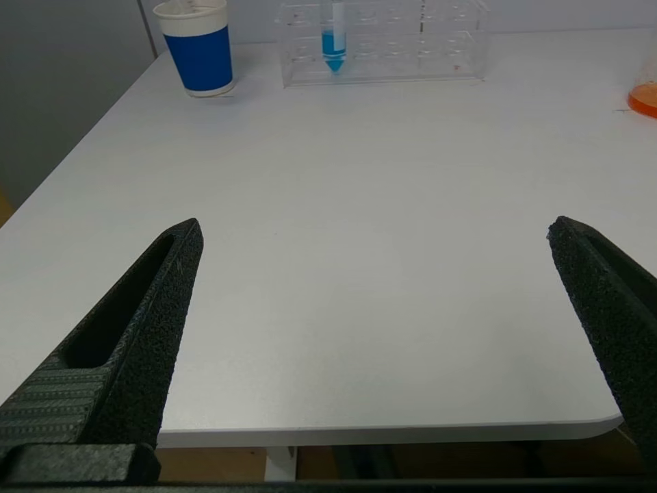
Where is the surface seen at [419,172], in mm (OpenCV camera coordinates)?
(77, -63, 372)

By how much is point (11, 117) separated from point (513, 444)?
3.210 ft

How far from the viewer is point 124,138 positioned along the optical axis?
462 millimetres

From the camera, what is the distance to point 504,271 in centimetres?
28.2

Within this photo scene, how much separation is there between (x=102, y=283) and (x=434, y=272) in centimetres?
22.4

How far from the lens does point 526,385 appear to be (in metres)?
0.223

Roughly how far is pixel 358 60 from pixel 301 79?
7.3cm

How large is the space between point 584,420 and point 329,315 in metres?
0.143

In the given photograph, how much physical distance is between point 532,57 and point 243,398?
20.95 inches

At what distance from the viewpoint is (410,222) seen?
32.6cm

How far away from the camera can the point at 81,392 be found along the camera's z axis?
7.1cm

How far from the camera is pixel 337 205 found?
0.347 metres

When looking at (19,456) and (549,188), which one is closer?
(19,456)

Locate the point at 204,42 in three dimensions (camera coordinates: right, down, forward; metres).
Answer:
(-0.136, -0.225, 0.489)

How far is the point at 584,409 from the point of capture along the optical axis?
0.211m

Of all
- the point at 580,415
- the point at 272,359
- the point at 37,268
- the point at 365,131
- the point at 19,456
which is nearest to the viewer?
the point at 19,456

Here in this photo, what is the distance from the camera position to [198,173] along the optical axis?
1.308 ft

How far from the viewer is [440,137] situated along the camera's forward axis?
412 mm

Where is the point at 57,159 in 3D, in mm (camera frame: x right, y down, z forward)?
(-539, -173, 892)

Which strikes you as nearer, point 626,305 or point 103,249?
point 626,305

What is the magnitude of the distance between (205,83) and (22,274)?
30.0 cm

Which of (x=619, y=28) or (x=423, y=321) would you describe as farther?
(x=619, y=28)

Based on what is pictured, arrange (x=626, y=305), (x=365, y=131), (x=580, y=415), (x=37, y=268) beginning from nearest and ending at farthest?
(x=626, y=305)
(x=580, y=415)
(x=37, y=268)
(x=365, y=131)
